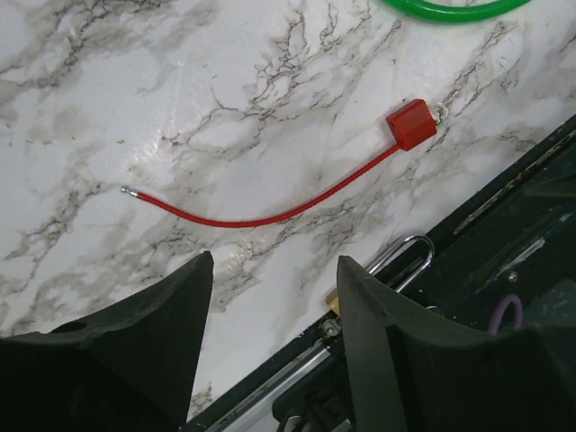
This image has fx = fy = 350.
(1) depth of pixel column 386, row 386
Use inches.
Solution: 2.9 inches
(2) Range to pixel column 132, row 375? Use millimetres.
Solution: 74 millimetres
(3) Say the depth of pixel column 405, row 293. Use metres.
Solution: 0.358 metres
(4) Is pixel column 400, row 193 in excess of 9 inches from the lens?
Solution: yes
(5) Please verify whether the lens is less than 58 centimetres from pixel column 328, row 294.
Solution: yes
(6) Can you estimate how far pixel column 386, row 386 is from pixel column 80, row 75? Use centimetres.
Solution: 29.8 centimetres
